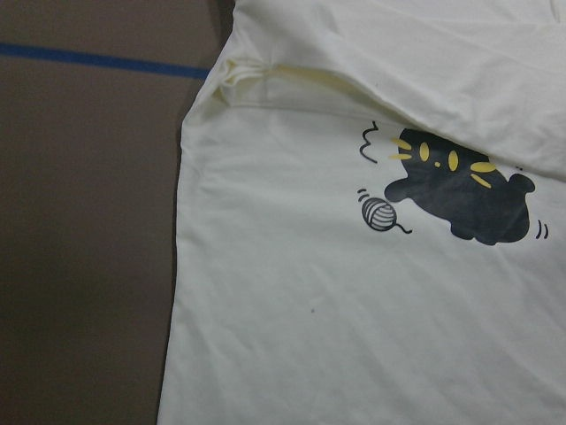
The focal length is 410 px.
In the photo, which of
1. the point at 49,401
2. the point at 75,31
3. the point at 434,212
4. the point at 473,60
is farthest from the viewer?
the point at 473,60

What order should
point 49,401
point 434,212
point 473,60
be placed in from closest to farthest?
point 49,401, point 434,212, point 473,60

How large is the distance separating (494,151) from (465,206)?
0.070 meters

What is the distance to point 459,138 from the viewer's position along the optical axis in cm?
37.9

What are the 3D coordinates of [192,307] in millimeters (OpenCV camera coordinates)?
(-62, 63, 278)

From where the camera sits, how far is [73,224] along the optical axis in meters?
0.272

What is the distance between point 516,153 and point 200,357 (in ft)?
1.134

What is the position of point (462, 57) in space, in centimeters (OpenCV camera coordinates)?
(18.1, -15.9, 41.6)

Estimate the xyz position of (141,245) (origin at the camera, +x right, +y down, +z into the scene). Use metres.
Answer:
(-0.097, 0.021, 0.281)

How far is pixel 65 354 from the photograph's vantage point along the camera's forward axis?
0.823ft

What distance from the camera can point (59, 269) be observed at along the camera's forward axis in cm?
26.2

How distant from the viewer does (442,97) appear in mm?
389

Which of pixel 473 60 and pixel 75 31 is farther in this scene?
pixel 473 60

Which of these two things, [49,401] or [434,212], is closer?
[49,401]

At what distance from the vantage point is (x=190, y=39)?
33.4 centimetres

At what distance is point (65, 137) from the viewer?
285mm

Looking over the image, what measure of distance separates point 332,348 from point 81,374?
0.546 ft

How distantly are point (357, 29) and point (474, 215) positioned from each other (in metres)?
0.203

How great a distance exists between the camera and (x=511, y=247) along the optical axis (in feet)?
1.210

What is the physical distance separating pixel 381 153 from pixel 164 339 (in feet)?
0.750

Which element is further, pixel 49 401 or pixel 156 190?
pixel 156 190

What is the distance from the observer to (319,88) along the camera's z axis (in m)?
0.354

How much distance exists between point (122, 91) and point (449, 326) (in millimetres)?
312
